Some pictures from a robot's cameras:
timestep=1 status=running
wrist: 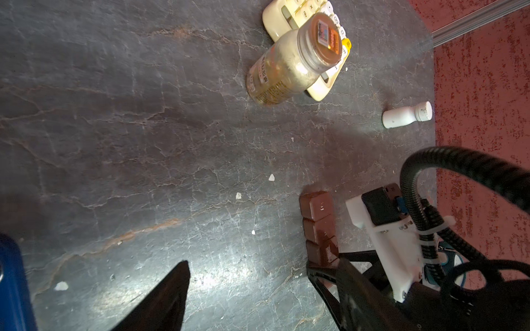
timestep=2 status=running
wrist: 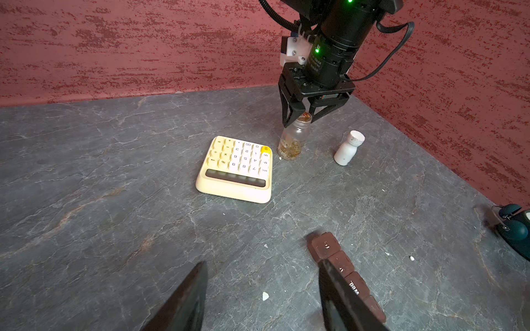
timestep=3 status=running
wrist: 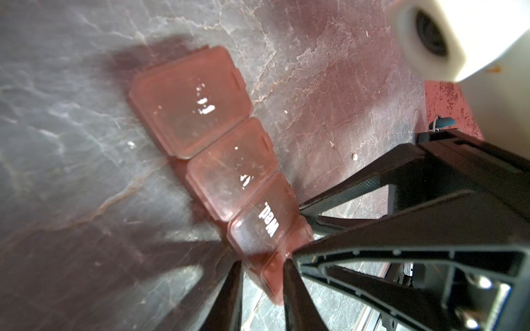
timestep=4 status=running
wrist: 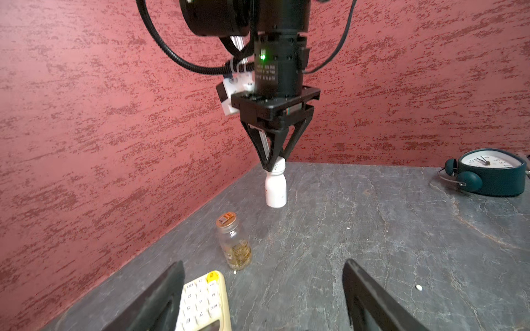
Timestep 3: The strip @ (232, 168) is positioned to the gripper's left.
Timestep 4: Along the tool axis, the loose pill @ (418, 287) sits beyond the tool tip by 9.0 centimetres.
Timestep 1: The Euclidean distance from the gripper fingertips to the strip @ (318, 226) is 16.6 centimetres.
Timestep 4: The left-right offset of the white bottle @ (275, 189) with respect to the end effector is 2.2 centimetres right.
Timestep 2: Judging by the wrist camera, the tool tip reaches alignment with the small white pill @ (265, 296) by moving down.
